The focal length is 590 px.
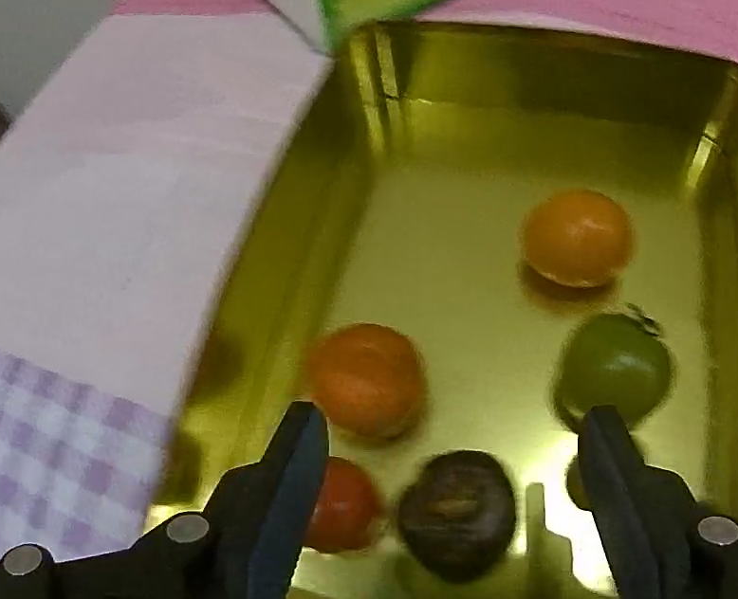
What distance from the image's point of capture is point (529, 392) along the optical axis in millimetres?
193

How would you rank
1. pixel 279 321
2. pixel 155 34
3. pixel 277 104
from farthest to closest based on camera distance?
pixel 155 34
pixel 277 104
pixel 279 321

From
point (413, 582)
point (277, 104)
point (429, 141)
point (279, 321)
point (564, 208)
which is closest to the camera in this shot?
point (413, 582)

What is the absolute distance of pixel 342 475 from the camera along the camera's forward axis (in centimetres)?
16.9

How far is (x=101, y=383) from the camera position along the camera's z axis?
224 mm

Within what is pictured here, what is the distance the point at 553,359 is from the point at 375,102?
0.146 metres

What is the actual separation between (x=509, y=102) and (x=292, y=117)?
0.347 ft

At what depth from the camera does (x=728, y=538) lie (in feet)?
0.222

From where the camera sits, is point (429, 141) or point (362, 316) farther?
point (429, 141)

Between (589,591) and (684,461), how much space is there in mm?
54

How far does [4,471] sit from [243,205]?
163mm

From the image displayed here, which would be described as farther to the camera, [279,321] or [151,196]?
[151,196]

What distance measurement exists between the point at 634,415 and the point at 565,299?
0.190 feet

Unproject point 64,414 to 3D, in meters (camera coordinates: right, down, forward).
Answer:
(-0.129, 0.049, 0.219)

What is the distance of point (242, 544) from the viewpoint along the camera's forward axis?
3.11 inches

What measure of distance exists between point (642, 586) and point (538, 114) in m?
0.225

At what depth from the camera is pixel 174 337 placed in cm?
22.8

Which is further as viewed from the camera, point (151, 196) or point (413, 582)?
point (151, 196)

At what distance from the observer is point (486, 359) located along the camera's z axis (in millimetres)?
201

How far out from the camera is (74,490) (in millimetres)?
203

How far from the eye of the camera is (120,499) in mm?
198

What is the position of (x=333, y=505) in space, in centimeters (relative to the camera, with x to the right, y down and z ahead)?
(-1.1, 6.0, 16.3)

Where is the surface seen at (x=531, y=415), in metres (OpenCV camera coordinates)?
(0.054, 0.040, 0.189)
